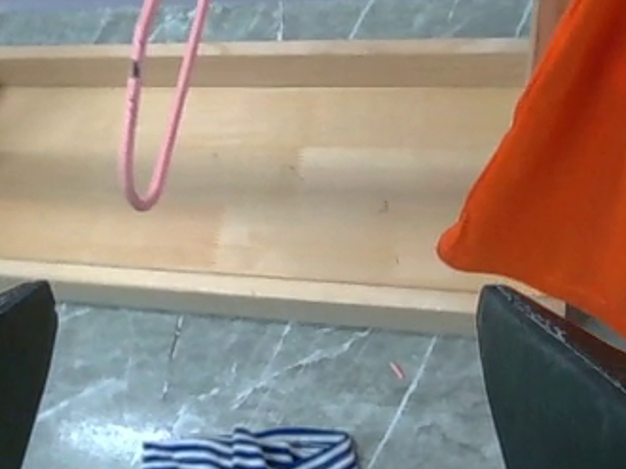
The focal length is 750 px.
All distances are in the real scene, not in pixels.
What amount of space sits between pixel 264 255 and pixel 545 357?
0.508m

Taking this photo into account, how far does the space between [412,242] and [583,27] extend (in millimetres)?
350

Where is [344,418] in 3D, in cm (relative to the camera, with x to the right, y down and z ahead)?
(2.3, 13.5, 55.3)

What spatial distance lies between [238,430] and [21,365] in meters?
0.412

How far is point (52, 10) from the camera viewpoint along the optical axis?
0.797m

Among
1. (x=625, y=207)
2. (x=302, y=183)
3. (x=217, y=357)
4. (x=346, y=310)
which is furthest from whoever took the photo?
(x=302, y=183)

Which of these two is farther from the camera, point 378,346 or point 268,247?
point 268,247

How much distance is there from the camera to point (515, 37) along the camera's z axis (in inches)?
26.23

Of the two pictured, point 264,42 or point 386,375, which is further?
point 264,42

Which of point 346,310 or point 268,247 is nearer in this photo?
point 346,310

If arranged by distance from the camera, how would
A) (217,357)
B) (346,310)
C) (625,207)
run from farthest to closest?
(217,357)
(346,310)
(625,207)

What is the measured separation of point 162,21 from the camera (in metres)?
0.759

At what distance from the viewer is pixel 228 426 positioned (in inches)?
22.33

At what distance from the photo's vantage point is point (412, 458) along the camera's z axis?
0.532 m

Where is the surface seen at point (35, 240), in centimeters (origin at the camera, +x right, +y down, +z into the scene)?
(-25.2, 0.5, 66.6)

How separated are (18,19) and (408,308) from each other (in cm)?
55.8

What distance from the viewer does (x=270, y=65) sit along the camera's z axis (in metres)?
0.660

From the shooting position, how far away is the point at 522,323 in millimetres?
125

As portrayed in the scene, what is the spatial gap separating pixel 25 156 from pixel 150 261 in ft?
0.612

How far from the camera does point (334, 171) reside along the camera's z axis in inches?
25.01

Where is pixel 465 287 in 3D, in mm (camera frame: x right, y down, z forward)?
(115, 40, 570)

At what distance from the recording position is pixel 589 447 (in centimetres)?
9.7

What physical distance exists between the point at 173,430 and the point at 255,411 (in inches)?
2.57
